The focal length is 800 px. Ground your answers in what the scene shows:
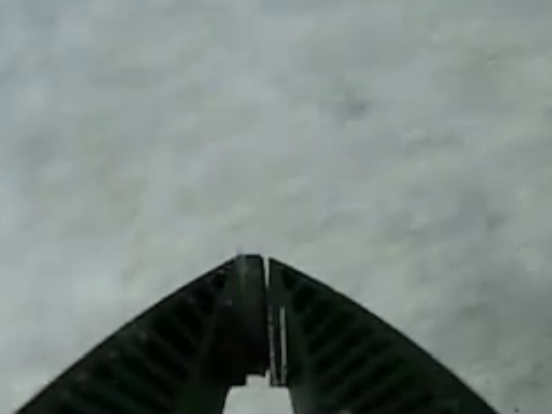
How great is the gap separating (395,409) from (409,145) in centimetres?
13.7

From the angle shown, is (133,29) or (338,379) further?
(133,29)

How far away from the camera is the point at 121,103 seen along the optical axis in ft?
0.736

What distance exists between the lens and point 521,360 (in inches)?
9.86

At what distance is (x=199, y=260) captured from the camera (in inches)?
9.54

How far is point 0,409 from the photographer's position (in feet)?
0.873

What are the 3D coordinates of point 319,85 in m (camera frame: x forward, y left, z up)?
(0.220, -0.012, 0.033)

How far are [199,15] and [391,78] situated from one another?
0.055 meters

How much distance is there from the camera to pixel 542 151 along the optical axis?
224mm

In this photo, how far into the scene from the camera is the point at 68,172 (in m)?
0.233

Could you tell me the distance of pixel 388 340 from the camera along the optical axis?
0.359ft

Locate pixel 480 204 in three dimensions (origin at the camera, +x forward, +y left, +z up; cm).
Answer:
(23.1, -5.9, 0.1)

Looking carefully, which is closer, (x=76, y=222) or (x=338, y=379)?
(x=338, y=379)

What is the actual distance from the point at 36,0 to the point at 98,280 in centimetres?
8.4

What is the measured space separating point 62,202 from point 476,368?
13.6 cm

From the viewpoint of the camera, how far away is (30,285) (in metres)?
0.248

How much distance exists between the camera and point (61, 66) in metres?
0.221

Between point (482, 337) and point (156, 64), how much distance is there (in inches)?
5.01

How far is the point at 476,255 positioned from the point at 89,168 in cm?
11.6

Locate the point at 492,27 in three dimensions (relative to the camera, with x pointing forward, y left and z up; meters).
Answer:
(0.211, -0.058, 0.048)
